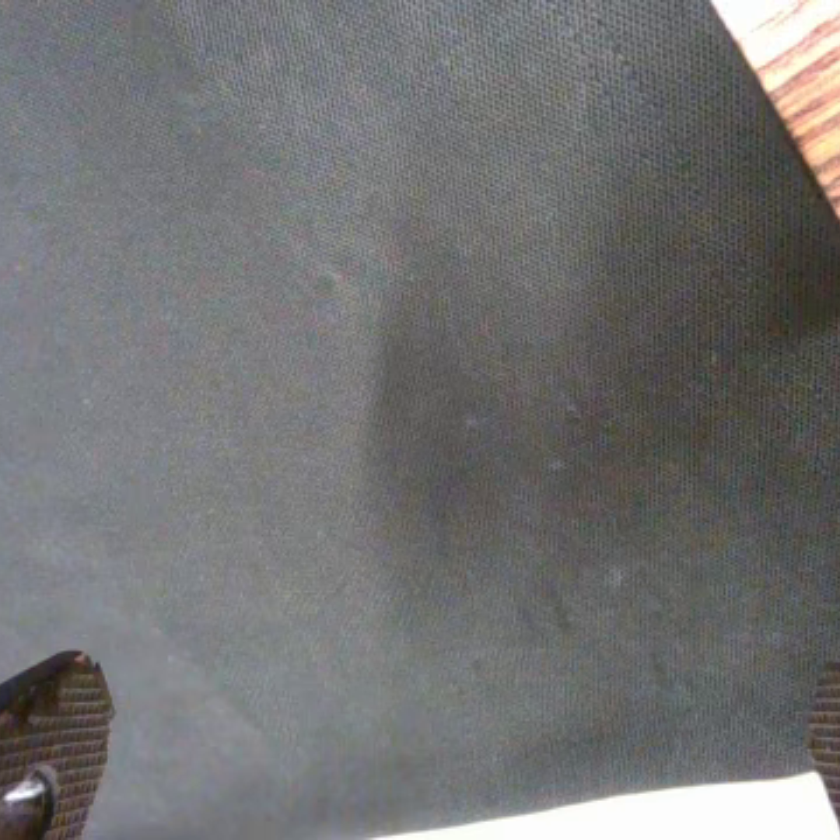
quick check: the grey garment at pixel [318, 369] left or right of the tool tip left
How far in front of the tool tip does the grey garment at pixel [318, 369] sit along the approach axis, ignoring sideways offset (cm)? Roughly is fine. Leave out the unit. 8
